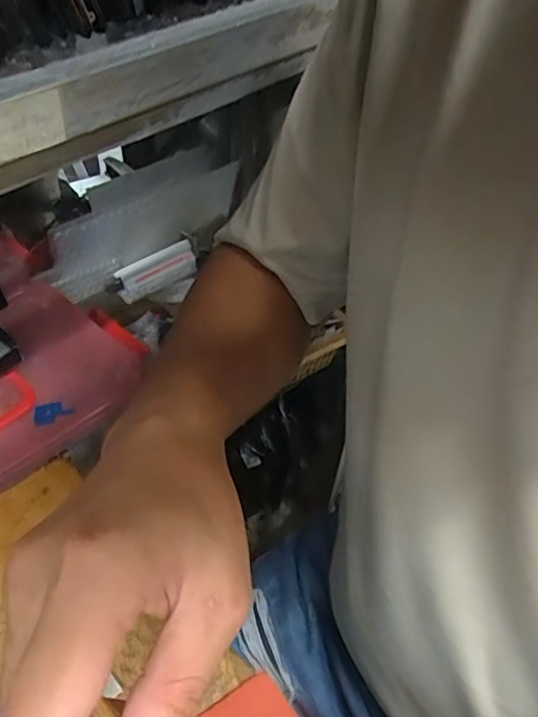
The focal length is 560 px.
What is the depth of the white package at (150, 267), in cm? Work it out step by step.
Edge pixels: (117, 292), (195, 255)
True span ~ 10.2 cm
Apparent span = sqrt((195 - 117)**2 + (292 - 255)**2) = 86 px
Depth = focal length * true span / apparent span = 560 * 10.2 / 86 = 66.4 cm
